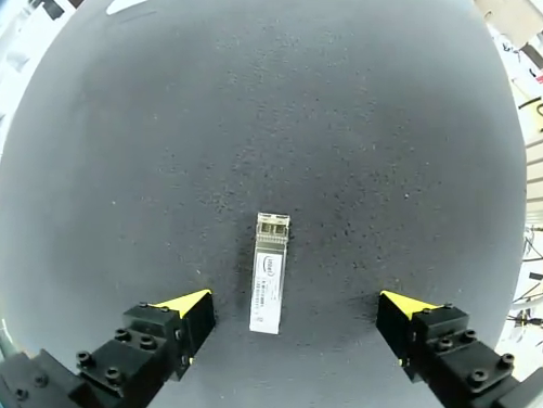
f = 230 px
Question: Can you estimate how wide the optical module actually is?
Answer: 1.4 cm

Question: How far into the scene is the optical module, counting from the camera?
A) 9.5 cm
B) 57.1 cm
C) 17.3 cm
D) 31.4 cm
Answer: A) 9.5 cm

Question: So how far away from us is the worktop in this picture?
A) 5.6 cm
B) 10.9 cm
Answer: B) 10.9 cm

